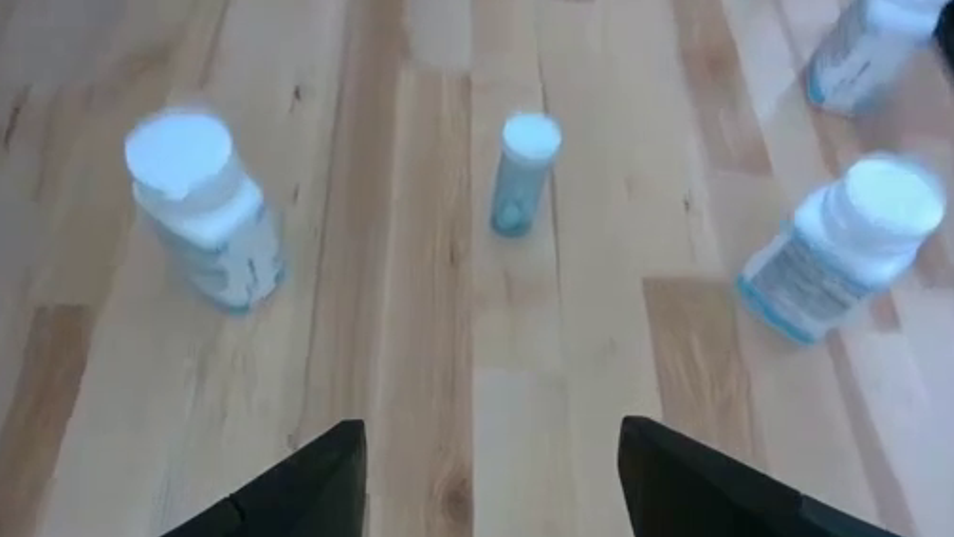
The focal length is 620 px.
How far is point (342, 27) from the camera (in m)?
0.389
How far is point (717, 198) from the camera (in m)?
0.342
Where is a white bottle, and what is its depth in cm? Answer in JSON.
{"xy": [841, 251], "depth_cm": 25.2}
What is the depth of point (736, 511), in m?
0.072
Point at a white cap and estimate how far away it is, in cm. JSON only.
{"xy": [530, 131], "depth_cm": 27.2}
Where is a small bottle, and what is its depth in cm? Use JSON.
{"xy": [196, 190], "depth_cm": 22.3}
